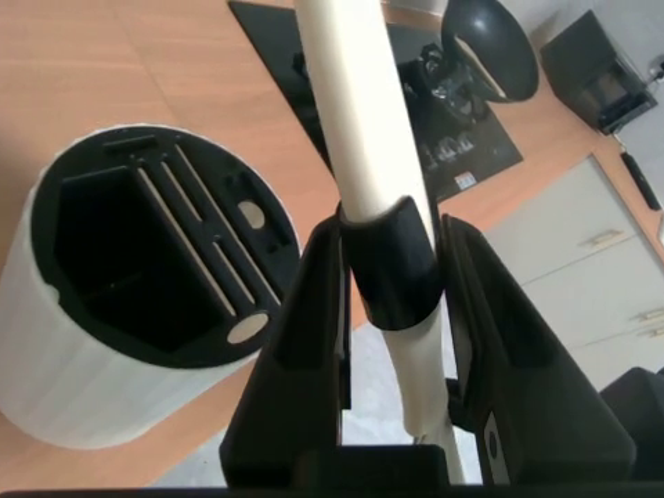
> Along the viewing direction, how far away is the holder located at [46, 388]?
10.1 inches
> How far back from the lens is the point at [270, 220]?
11.1 inches
> Which lies at a shorter distance from the camera: the point at [591, 72] or the point at [209, 31]?
the point at [209, 31]
> What's the depth of the point at [44, 317] in this frame?
8.1 inches
> Estimate, in the real 3D scene, the distance from the holder located at [46, 388] to the point at [625, 126].
82.3 inches
> Could you estimate how far the point at [649, 400] is from the camera?
5.2 inches
> Tell which is farther away: the point at [91, 202] or the point at [625, 126].
the point at [625, 126]
